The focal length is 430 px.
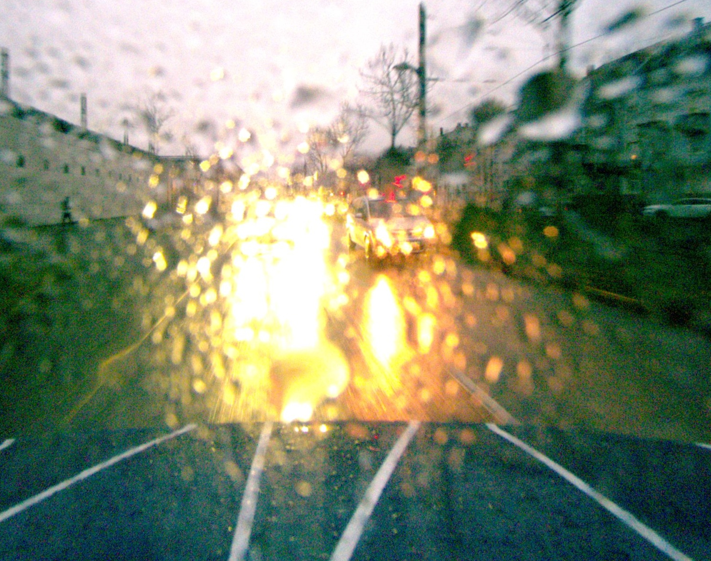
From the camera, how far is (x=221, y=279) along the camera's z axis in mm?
9101

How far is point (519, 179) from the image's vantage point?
164ft

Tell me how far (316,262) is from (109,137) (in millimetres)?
27665

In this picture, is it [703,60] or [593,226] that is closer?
[593,226]

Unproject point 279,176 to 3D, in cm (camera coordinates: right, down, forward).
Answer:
(-245, -329, 1326)

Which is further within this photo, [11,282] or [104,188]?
[104,188]

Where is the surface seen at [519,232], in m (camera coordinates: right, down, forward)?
(6.39, -2.10, 19.27)

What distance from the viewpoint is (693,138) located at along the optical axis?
44.0m

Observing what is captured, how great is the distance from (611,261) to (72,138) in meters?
26.8

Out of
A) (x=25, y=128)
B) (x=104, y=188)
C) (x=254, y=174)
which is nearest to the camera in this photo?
(x=254, y=174)

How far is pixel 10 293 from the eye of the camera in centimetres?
630

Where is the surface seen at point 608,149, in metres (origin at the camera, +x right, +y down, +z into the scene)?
(27.50, -15.12, 53.41)

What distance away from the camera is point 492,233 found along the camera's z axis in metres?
18.3

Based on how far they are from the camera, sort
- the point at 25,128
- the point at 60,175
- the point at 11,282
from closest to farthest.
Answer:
the point at 11,282
the point at 25,128
the point at 60,175

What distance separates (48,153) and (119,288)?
61.5ft

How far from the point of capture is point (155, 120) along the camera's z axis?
64.8 feet

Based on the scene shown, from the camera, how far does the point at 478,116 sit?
35275mm

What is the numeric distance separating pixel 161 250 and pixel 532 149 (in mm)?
69954

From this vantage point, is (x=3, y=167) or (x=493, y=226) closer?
(x=3, y=167)

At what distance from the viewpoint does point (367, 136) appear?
106 feet

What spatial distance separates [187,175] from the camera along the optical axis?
5433 centimetres

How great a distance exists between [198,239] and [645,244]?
49.7 feet

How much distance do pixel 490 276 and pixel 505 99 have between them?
96.3 ft
